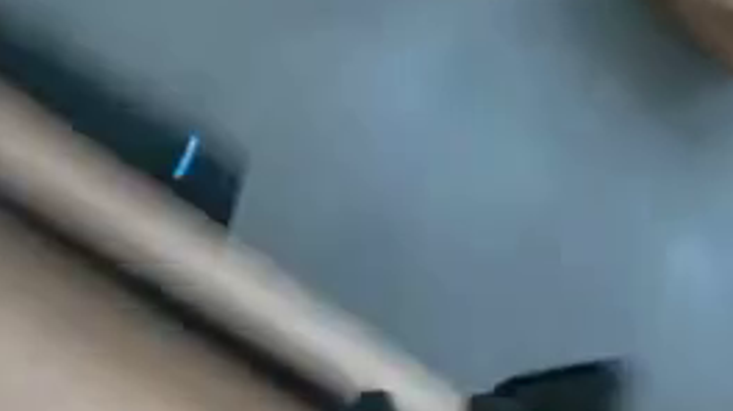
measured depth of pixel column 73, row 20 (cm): 128
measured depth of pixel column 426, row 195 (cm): 137
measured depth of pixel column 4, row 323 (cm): 35
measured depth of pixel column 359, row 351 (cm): 38
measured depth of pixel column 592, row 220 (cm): 145
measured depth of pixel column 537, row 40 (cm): 151
